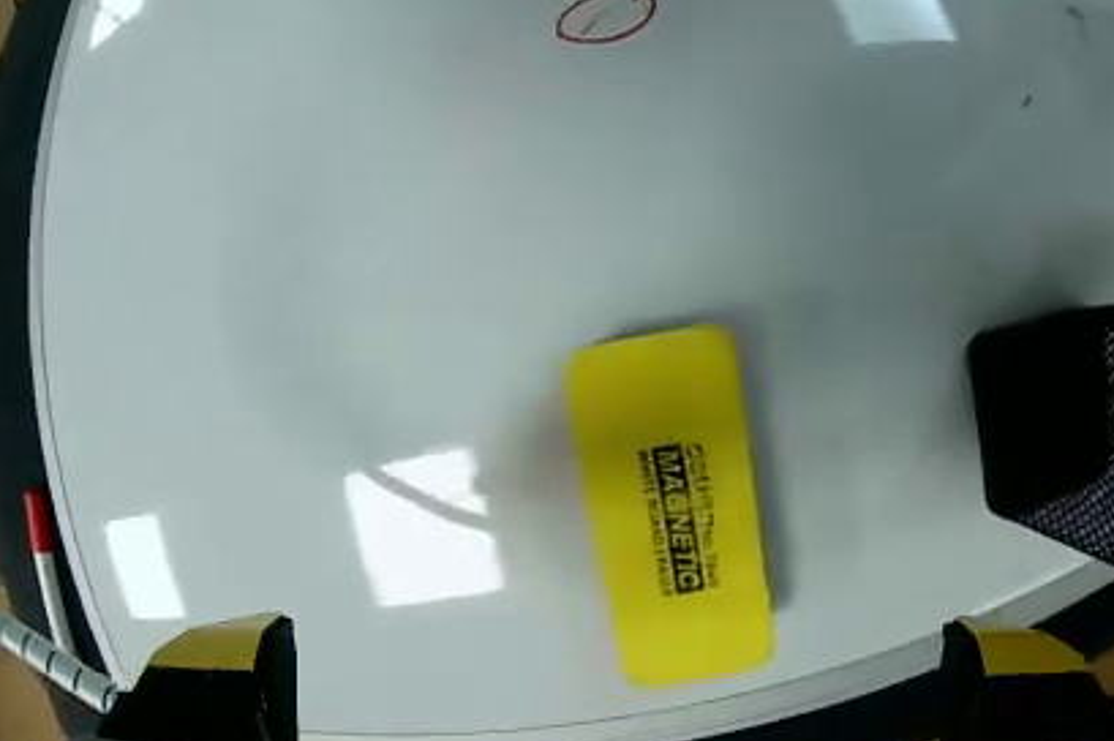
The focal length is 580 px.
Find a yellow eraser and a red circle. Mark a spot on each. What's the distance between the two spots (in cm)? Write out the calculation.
Yellow eraser: at (655, 401), depth ≈ 16.3 cm
Red circle: at (570, 28), depth ≈ 18.5 cm
Difference across the image ≈ 14.0 cm
Depth difference = 18.5 - 16.3 = 2.2 cm
Total distance = sqrt(difference across the image^2 + depth difference^2) = sqrt(14.0^2 + 2.2^2) = 14.2 cm
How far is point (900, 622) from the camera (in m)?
0.187
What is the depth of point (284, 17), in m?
0.189
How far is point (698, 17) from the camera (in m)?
0.183
